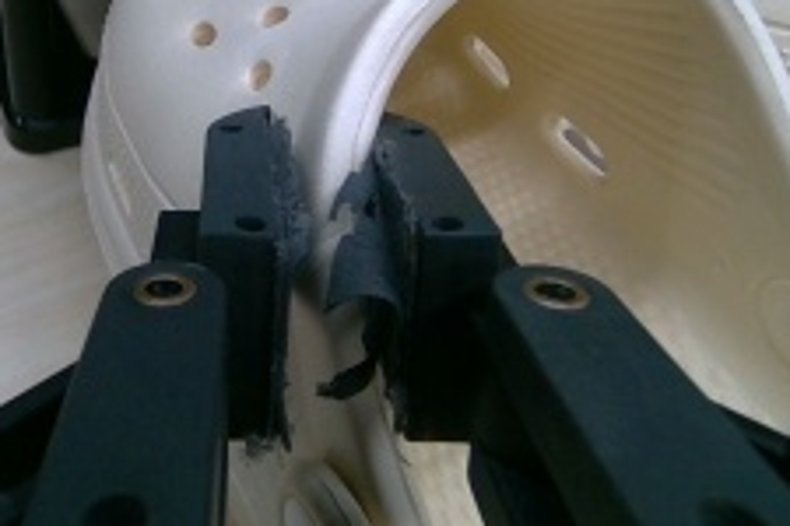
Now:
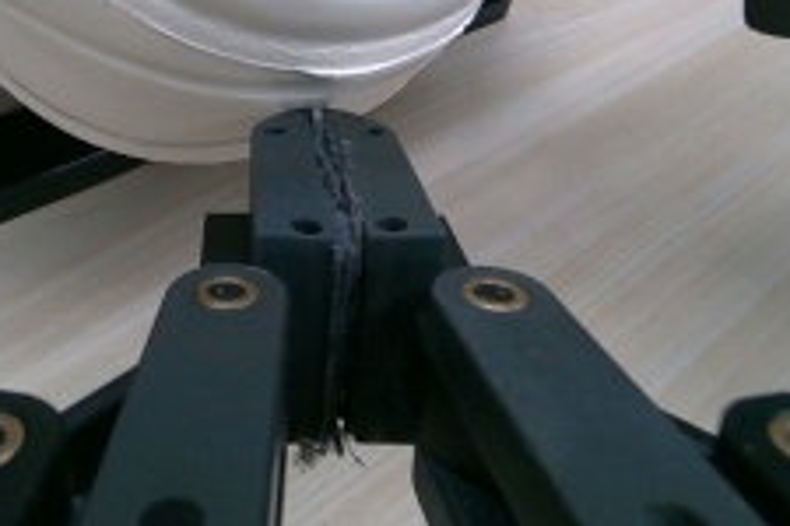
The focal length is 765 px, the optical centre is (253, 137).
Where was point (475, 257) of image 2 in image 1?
[483, 204]
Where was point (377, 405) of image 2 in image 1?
on the gripper
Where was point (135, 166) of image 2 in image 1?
hidden
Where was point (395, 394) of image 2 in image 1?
on the gripper
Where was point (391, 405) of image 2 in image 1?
on the gripper
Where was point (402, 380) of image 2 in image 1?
on the gripper
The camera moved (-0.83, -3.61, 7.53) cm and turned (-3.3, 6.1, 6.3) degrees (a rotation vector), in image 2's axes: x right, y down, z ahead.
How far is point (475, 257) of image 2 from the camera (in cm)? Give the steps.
In image 1: (483, 204)
Lens distortion: small
Without the rotation = (483, 204) rotated by (3.3, -6.1, -6.3) degrees = (400, 138)
Shift in y = 138 − 257 = -119 px
Pixels from centre = 138 − 137 = 1 px
Depth = (focal length × move down − pixels from centre × move ahead) ÷ shift = (765 × (-3.61) − 1 × 7.53) ÷ (-119) = (-2761.65 − 7.53) ÷ (-119) = -2769.18 ÷ (-119) = 23.3 cm
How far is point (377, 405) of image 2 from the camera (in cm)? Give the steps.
In image 1: it moves with the camera, so can't triangulate
Depth by eye ≈ 8.2 cm
